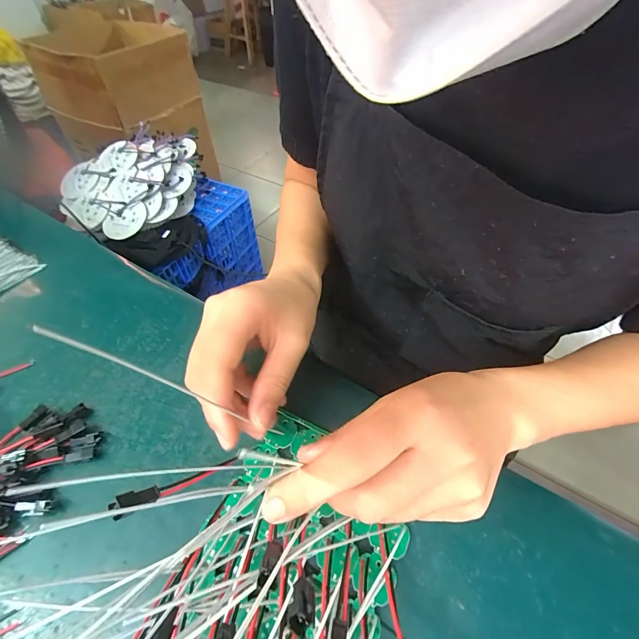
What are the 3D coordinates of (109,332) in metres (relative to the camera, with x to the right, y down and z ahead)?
(-0.184, 0.011, 0.299)

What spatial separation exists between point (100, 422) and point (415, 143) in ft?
0.935

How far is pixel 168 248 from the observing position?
851 mm

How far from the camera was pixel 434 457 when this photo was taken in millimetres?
150

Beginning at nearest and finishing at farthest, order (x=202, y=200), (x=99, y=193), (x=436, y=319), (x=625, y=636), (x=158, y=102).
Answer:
1. (x=625, y=636)
2. (x=436, y=319)
3. (x=99, y=193)
4. (x=202, y=200)
5. (x=158, y=102)

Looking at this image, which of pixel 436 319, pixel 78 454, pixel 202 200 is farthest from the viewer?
pixel 202 200

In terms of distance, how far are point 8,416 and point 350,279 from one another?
28.2cm

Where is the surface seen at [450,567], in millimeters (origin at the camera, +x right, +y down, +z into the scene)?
(73, 139, 191)

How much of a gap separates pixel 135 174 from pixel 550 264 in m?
1.008

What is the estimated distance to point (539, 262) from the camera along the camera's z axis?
198mm

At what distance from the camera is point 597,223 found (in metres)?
0.171

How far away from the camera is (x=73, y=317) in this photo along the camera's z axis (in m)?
0.310

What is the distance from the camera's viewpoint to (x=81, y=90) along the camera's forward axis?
4.192 ft

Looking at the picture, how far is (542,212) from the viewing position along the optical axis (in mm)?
171

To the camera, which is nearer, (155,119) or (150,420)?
(150,420)

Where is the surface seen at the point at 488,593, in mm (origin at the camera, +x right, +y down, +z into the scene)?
(91, 148, 184)

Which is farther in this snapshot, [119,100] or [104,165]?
[119,100]

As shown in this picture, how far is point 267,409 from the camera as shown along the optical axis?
193mm

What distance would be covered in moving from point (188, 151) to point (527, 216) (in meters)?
1.086

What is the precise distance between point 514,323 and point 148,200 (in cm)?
90.6

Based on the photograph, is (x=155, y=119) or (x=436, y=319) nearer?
(x=436, y=319)

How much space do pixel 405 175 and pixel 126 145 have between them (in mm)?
1013

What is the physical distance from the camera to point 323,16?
0.309ft
